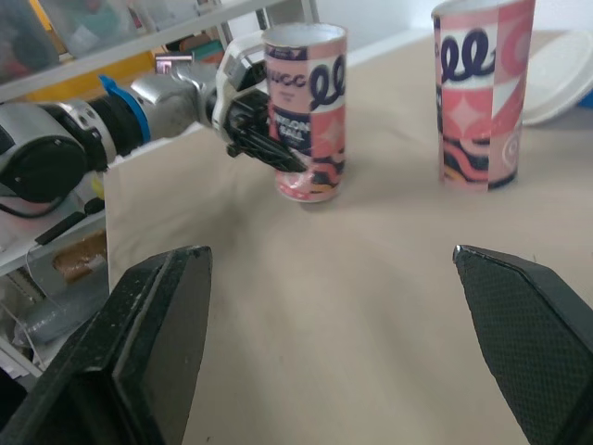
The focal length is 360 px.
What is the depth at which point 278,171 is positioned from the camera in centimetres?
36.2

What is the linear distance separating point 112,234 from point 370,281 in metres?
0.316

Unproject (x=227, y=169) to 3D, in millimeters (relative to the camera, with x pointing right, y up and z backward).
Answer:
(-95, 71, -480)

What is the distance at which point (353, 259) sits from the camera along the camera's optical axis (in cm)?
28.6

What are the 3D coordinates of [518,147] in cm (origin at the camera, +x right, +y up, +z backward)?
(18.7, 6.4, -31.1)

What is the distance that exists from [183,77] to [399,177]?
254mm

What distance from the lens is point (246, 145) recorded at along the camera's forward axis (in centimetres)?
36.3

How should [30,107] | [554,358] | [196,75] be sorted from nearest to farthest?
[554,358]
[30,107]
[196,75]

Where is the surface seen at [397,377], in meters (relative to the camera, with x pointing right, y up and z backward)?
(0.053, -0.085, -0.200)

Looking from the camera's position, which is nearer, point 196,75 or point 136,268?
point 136,268

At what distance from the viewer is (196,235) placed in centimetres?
37.4

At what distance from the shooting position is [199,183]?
1.541 feet

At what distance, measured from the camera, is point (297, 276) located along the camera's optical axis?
286 mm

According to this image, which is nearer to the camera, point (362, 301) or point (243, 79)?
point (362, 301)

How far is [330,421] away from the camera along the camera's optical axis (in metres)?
0.191

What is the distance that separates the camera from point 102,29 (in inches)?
37.02

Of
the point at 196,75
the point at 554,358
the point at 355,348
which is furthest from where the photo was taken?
the point at 196,75

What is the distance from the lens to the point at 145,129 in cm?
36.8

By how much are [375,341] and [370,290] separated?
0.138 ft

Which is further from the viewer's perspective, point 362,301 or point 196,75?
point 196,75

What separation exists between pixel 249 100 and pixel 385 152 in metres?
0.158

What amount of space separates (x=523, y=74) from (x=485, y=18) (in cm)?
5.6

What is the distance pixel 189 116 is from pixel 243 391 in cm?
29.8
